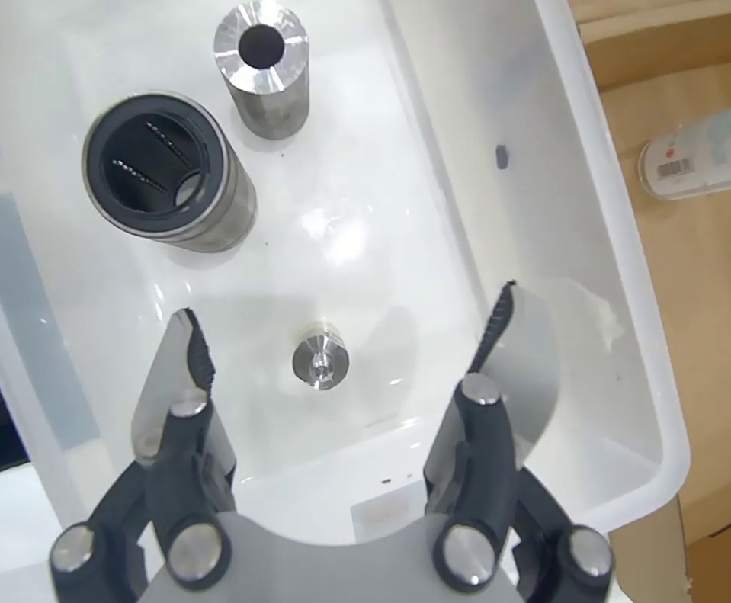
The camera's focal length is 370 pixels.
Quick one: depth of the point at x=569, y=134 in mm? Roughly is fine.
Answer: 115
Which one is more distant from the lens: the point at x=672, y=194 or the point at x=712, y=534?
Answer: point at x=712, y=534
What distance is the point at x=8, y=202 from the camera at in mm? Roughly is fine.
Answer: 173
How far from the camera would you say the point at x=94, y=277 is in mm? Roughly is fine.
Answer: 183
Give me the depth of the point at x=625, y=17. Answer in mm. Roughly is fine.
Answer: 140
